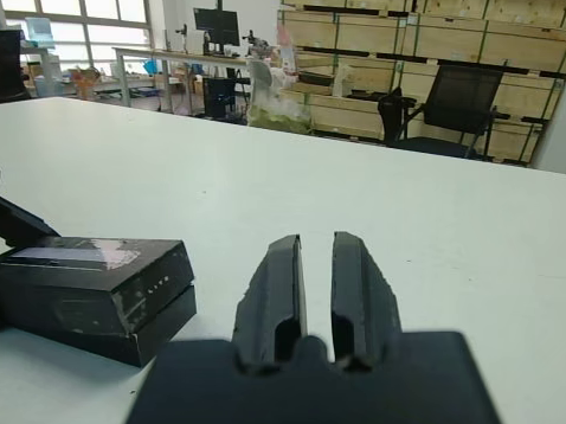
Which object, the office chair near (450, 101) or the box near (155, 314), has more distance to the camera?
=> The office chair.
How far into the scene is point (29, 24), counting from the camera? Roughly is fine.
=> 3.8 metres.
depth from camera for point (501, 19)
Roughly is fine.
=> 2.6 metres.
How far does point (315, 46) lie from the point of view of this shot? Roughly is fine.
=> 3.1 metres.
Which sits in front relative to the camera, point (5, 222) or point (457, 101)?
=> Point (5, 222).
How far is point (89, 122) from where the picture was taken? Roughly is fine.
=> 0.7 metres.
